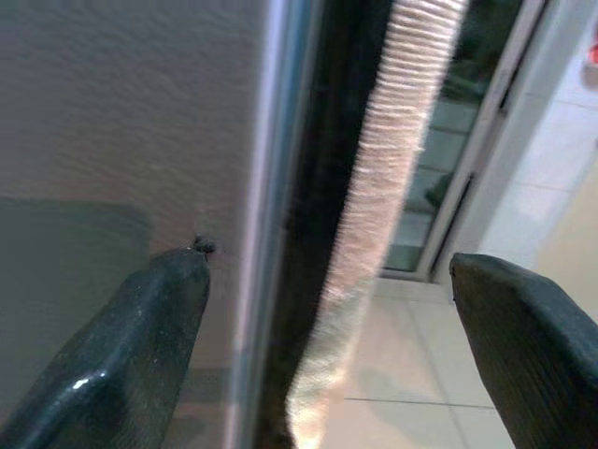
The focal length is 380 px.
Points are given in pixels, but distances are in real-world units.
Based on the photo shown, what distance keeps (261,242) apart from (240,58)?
4.8 cm

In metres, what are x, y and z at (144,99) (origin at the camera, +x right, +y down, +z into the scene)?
(-0.035, -0.028, 0.082)

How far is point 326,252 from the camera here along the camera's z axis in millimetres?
105

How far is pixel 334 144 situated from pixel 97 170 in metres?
0.056

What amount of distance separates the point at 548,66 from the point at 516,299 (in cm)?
116.0

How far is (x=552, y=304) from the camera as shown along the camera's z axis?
0.219 ft

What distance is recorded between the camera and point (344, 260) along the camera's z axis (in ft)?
0.351

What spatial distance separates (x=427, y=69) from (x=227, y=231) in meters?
0.064

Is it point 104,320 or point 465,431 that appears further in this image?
point 465,431

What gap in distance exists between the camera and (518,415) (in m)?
0.072

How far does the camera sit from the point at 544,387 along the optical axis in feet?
0.214

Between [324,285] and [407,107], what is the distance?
53 mm

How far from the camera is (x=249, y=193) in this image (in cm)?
9.9

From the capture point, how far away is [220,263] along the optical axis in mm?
112

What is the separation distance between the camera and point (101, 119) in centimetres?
8.4

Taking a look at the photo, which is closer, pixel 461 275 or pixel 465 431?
pixel 461 275

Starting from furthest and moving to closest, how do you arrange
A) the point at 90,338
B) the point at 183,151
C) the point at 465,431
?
the point at 465,431, the point at 183,151, the point at 90,338

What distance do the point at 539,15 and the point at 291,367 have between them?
1209mm

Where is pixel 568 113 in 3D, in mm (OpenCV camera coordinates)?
(687, -297, 977)

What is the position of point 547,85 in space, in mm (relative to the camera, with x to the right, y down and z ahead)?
(632, -371, 977)

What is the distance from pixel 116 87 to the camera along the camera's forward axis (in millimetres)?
81

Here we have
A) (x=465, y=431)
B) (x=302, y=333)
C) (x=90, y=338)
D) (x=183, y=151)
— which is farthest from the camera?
(x=465, y=431)

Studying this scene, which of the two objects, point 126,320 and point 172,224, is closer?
point 126,320
